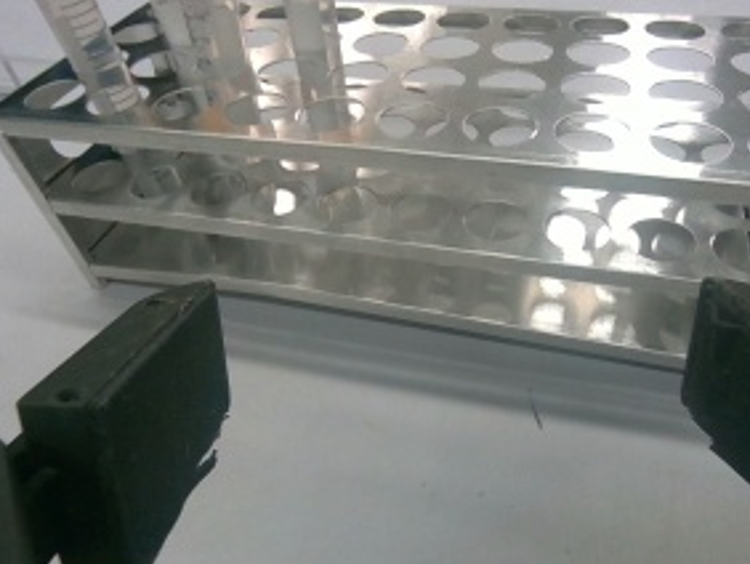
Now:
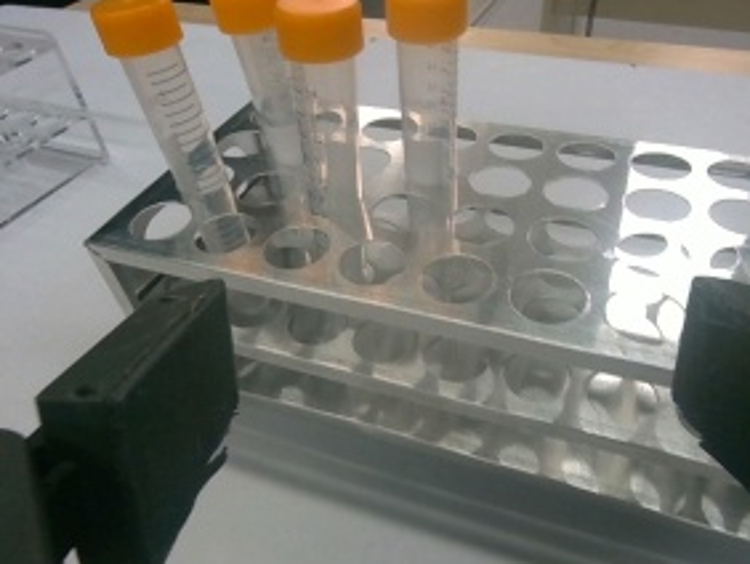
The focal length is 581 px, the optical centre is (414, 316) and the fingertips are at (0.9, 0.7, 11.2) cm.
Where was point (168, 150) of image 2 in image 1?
[63, 37]
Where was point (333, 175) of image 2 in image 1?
[222, 49]
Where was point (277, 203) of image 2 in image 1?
[170, 73]
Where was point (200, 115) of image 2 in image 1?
[95, 9]
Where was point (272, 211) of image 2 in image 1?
[165, 79]
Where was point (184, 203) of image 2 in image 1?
[80, 80]
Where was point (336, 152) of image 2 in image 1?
[222, 31]
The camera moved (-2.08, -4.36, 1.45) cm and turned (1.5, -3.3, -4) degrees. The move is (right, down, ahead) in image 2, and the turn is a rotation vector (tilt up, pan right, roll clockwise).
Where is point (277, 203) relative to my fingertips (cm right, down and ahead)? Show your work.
Same point in image 1: (170, 73)
Lens distortion: small
Without the rotation = (170, 73) rotated by (-1.5, 3.3, 4) degrees = (227, 81)
Parallax in y = 81 - 203 = -122 px
Pixels from centre = 81 - 316 = -235 px
Depth = (focal length * move down - pixels from centre * move ahead) / parallax = (581 * (-4.36) - (-235) * 1.45) / (-122) = (-2533.16 - (-340.75)) / (-122) = -2192.41 / (-122) = 18.0 cm
Right of the camera = (x - centre x) * depth / focal length = (277 - 414) * 18.0 / 581 = -4.2 cm
Down from the camera = (y - centre y) * depth / focal length = (203 - 316) * 18.0 / 581 = -3.5 cm
From the fingertips = (right, down, depth) - fingertips = (-4.2, -3.5, 18.0) - (0.9, 0.7, 11.2) = (-5.1, -4.2, 6.8) cm
Would the fingertips close on that exact spot? no
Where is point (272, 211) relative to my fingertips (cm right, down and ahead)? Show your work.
Same point in image 1: (165, 79)
Lens distortion: small
Without the rotation = (165, 79) rotated by (-1.5, 3.3, 4) degrees = (222, 86)
Parallax in y = 86 - 211 = -125 px
Pixels from centre = 86 - 316 = -230 px
Depth = (focal length * move down - pixels from centre * move ahead) / parallax = (581 * (-4.36) - (-230) * 1.45) / (-125) = (-2533.16 - (-333.5)) / (-125) = -2199.66 / (-125) = 17.6 cm
Right of the camera = (x - centre x) * depth / focal length = (272 - 414) * 17.6 / 581 = -4.3 cm
Down from the camera = (y - centre y) * depth / focal length = (211 - 316) * 17.6 / 581 = -3.2 cm
From the fingertips = (right, down, depth) - fingertips = (-4.3, -3.2, 17.6) - (0.9, 0.7, 11.2) = (-5.2, -3.9, 6.4) cm
Would the fingertips close on that exact spot? no
